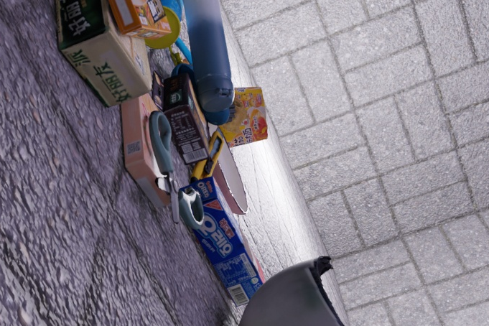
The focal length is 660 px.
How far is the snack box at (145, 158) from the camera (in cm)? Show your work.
Edge pixels: (139, 96), (155, 206)
True span parallel to the image plane ~ 13.7 cm
Apparent span = sqrt((155 - 139)**2 + (206 - 96)**2) = 111 px
Distance from the camera = focal length * true span / apparent span = 660 * 13.7 / 111 = 81.5 cm
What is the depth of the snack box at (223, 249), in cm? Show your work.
Edge pixels: (190, 183), (252, 297)
True span parallel to the image plane ~ 18.6 cm
Apparent span = sqrt((252 - 190)**2 + (297 - 183)**2) = 130 px
Distance from the camera = focal length * true span / apparent span = 660 * 18.6 / 130 = 94.4 cm
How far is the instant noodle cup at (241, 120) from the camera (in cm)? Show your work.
Edge pixels: (242, 87), (242, 145)
True span parallel to the image plane ~ 11.7 cm
Apparent span = 145 - 87 = 58 px
Distance from the camera = focal length * true span / apparent span = 660 * 11.7 / 58 = 133.1 cm
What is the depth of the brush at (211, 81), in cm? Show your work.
Edge pixels: (193, 26), (221, 125)
True span parallel to the image plane ~ 19.0 cm
Apparent span = sqrt((221 - 193)**2 + (125 - 26)**2) = 103 px
Distance from the camera = focal length * true span / apparent span = 660 * 19.0 / 103 = 121.7 cm
